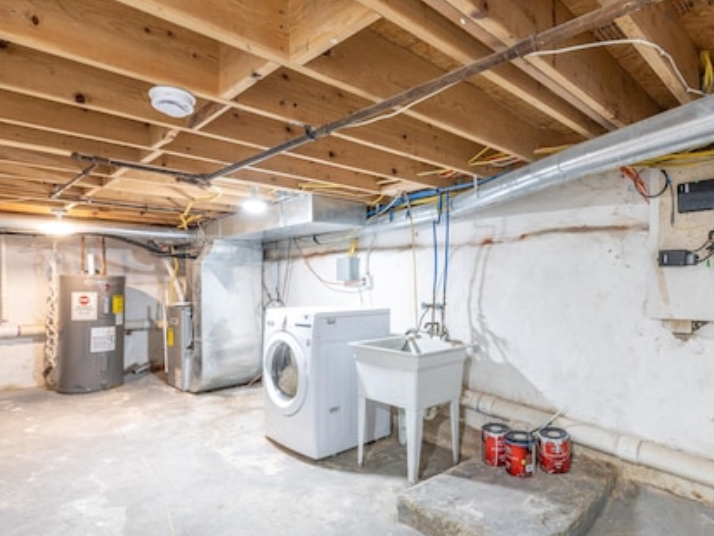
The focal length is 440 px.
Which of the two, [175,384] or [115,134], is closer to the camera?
[115,134]

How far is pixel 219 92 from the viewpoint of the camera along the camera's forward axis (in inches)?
70.9

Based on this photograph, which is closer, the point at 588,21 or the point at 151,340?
the point at 588,21

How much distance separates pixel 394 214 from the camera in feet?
11.9

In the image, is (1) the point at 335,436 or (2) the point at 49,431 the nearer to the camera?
(1) the point at 335,436

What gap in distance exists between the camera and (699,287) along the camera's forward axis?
78.4 inches

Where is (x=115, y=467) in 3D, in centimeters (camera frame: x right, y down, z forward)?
(-152, 130, 303)

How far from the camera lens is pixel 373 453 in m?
3.05

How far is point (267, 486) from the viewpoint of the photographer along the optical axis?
2.65m

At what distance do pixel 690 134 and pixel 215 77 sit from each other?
5.93ft

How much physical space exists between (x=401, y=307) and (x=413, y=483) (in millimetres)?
1564

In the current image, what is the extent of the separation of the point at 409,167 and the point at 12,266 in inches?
187

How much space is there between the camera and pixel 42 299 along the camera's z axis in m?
5.52

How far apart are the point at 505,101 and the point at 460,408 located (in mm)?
2126

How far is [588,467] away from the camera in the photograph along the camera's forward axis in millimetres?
2272

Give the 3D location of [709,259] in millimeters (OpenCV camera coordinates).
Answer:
(1758, -43, 1959)

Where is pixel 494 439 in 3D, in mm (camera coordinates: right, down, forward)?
(803, 988, 2384)

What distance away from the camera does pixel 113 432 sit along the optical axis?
371 cm

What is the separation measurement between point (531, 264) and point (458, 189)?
2.39 ft

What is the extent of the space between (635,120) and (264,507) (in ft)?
8.84

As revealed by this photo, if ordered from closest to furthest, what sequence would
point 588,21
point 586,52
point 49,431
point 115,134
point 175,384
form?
point 588,21 < point 586,52 < point 115,134 < point 49,431 < point 175,384

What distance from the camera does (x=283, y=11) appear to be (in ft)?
4.90

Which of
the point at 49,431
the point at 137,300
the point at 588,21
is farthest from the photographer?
the point at 137,300
